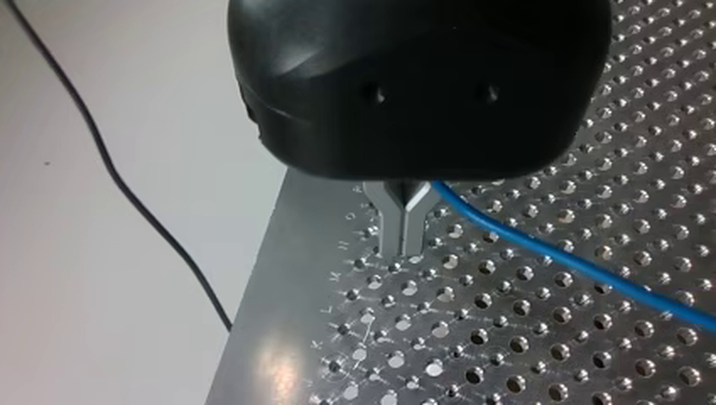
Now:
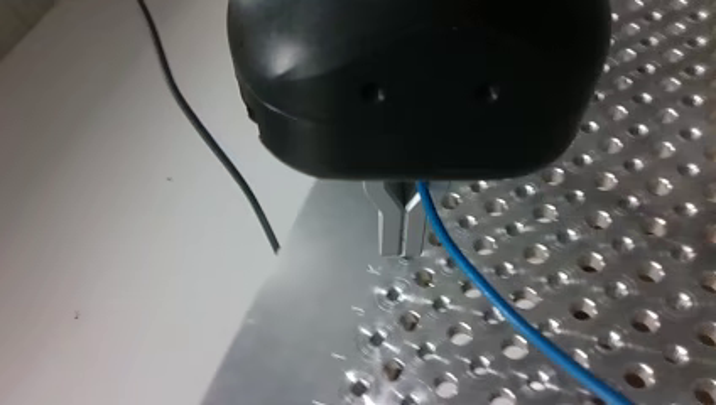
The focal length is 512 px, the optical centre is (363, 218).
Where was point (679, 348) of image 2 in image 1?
[536, 403]
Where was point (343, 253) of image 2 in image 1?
[288, 330]
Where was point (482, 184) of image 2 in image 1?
[397, 267]
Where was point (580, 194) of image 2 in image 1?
[470, 278]
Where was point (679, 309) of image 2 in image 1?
[536, 373]
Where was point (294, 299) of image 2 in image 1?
[250, 373]
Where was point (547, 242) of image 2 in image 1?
[448, 319]
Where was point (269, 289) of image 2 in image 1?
[226, 364]
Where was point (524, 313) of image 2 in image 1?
[432, 379]
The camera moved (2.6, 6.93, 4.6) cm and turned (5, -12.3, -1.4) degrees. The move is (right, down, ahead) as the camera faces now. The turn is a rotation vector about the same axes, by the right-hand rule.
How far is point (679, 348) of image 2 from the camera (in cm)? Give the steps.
Match in image 1: (536, 403)
Lens distortion: small
With the camera's turn undone = (536, 403) rotated by (-5, 12.3, 1.4) degrees = (674, 485)
Shift in y = 485 − 348 = 137 px
Pixels from centre = 485 − 218 = 267 px
Depth = (focal length × move down − pixels from centre × move ahead) ÷ shift = (512 × 6.93 − 267 × 4.6) ÷ 137 = (3548.16 − 1228.2) ÷ 137 = 2319.96 ÷ 137 = 16.9 cm
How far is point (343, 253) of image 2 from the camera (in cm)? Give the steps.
Match in image 1: (288, 330)
Lens distortion: small
With the camera's turn undone = (288, 330) rotated by (-5, 12.3, 1.4) degrees = (395, 376)
Shift in y = 376 − 253 = 123 px
Pixels from centre = 376 − 218 = 158 px
Depth = (focal length × move down − pixels from centre × move ahead) ÷ shift = (512 × 6.93 − 158 × 4.6) ÷ 123 = (3548.16 − 726.8) ÷ 123 = 2821.36 ÷ 123 = 22.9 cm
